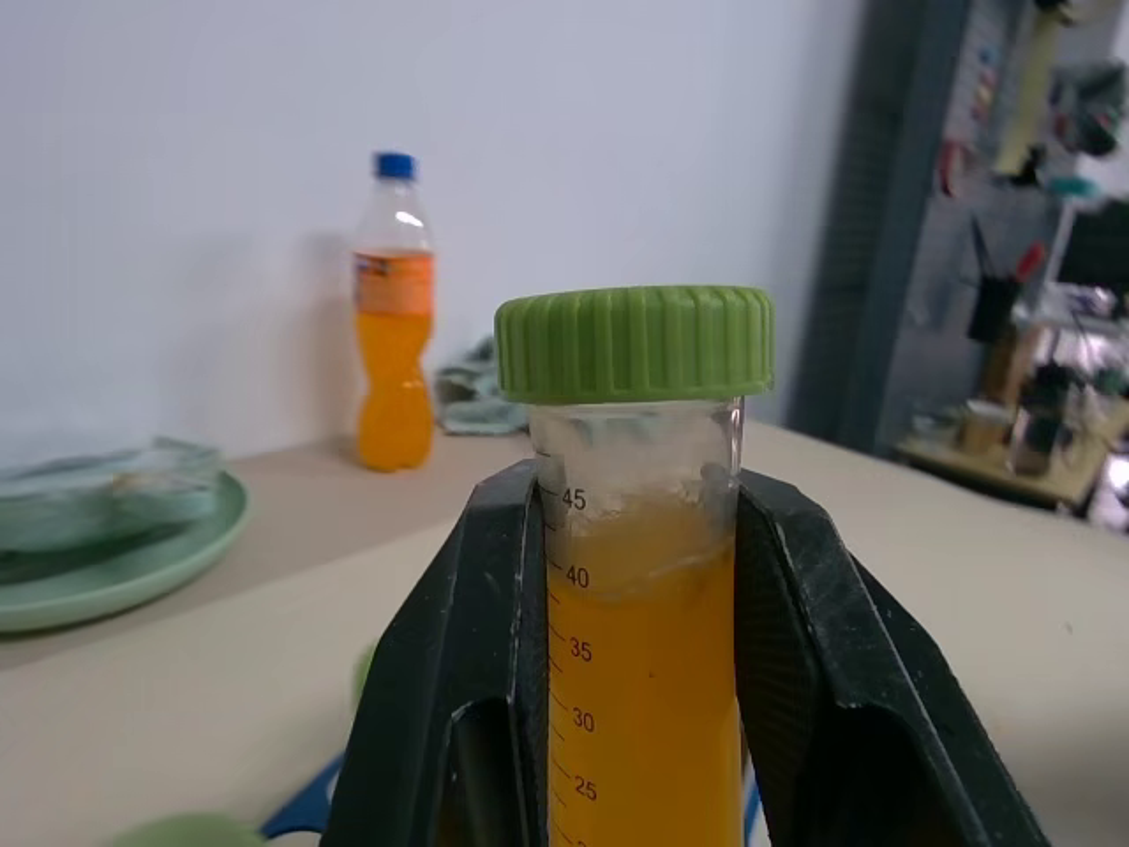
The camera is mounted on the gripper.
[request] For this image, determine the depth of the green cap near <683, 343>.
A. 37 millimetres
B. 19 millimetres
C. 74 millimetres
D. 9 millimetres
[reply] C. 74 millimetres
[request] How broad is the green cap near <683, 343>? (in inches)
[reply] 0.5 inches.
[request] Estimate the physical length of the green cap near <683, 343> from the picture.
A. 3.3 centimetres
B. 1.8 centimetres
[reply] A. 3.3 centimetres
